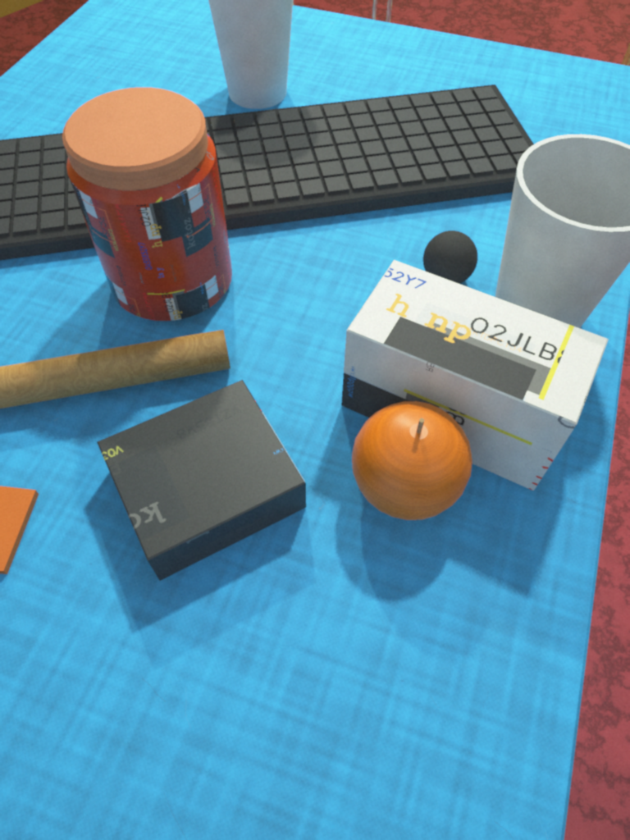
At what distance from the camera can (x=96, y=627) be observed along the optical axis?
1.040ft

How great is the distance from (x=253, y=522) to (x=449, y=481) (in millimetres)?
102

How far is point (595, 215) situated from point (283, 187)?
0.220 meters

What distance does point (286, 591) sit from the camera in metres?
0.327

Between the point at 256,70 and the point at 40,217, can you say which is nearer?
the point at 40,217

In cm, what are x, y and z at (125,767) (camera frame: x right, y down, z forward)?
(-8.5, 15.5, 28.4)

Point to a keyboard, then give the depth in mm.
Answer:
(296, 164), 494 mm

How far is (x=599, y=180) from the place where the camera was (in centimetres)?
37.8

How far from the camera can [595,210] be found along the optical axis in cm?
39.1

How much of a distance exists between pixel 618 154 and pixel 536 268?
0.081m

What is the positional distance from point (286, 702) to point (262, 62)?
0.485 m

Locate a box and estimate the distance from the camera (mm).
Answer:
(203, 477), 328 mm

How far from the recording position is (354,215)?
1.595 ft

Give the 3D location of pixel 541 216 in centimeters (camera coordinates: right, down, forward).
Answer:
(11.8, -10.6, 33.2)

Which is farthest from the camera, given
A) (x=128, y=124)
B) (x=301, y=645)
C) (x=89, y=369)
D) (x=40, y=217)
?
(x=40, y=217)

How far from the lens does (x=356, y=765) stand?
0.934 feet

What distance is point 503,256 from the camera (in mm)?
391

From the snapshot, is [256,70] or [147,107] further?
[256,70]

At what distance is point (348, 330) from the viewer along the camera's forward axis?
1.086 ft
